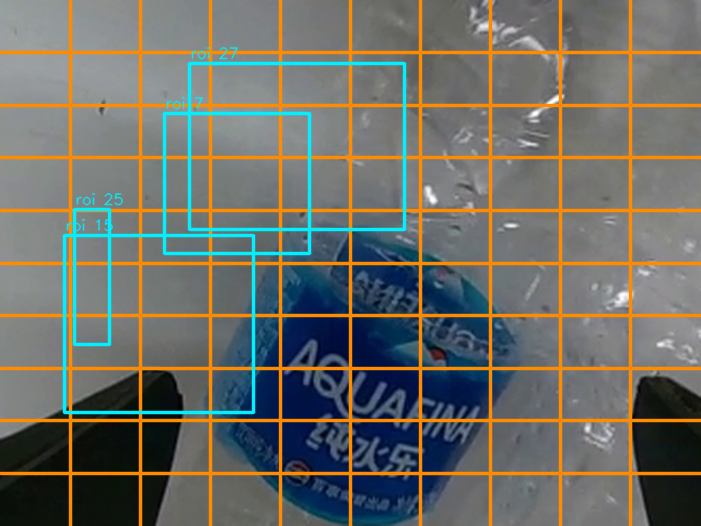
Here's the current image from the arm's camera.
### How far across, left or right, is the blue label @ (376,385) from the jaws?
5 mm left

